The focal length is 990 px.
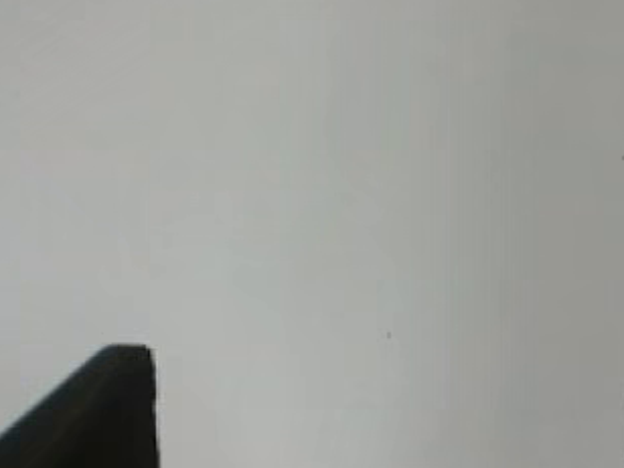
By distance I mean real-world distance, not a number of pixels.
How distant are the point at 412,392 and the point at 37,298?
0.128 meters

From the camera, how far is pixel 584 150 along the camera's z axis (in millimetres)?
333

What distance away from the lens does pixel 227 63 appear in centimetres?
33.5

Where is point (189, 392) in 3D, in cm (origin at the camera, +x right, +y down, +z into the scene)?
(-4.1, 5.3, 34.0)

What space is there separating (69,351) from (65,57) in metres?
0.097

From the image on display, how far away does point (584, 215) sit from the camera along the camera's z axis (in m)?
0.334

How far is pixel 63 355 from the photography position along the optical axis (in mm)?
341

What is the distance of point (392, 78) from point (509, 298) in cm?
8.5

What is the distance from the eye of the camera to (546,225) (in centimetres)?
33.4

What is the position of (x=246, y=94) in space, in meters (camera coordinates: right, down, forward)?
(-0.022, -0.047, 0.335)

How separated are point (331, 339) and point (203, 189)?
0.066 meters

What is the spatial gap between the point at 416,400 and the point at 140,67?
0.145 metres

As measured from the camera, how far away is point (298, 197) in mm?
336

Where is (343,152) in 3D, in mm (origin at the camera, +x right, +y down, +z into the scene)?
(11, -27, 335)

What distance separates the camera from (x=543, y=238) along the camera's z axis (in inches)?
13.17

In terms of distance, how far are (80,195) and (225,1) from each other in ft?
0.264

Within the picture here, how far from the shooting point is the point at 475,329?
13.26 inches

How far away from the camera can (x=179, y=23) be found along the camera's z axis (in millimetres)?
335
